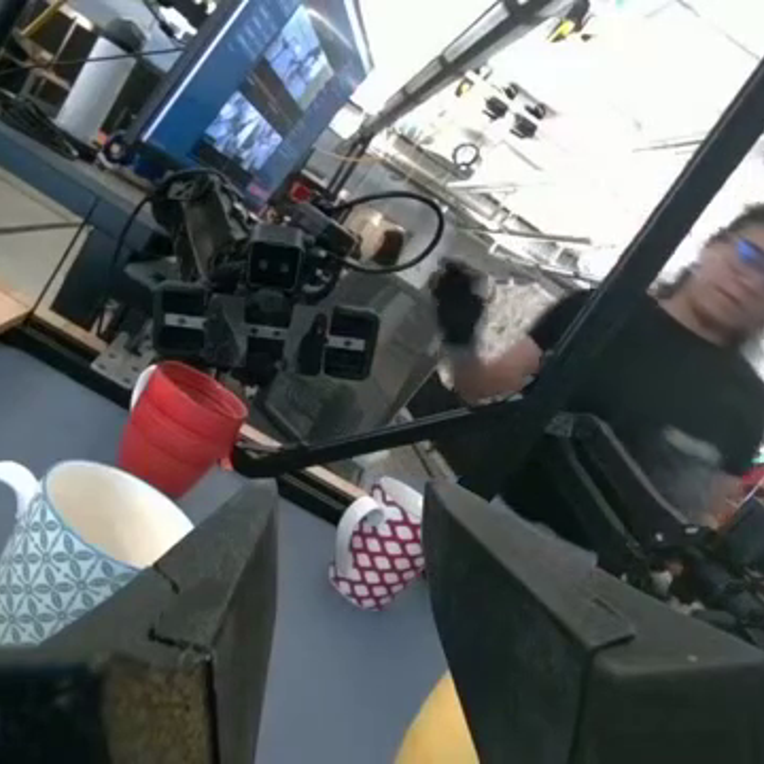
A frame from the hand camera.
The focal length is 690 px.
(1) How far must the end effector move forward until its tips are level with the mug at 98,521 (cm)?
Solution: 20.5
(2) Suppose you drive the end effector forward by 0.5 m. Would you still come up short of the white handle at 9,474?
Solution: No.
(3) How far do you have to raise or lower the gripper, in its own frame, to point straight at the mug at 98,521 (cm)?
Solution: 12.5 down
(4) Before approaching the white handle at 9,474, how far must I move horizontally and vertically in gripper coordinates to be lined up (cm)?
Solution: 14.4 to the left; 9.5 down
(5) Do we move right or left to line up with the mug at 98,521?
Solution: left
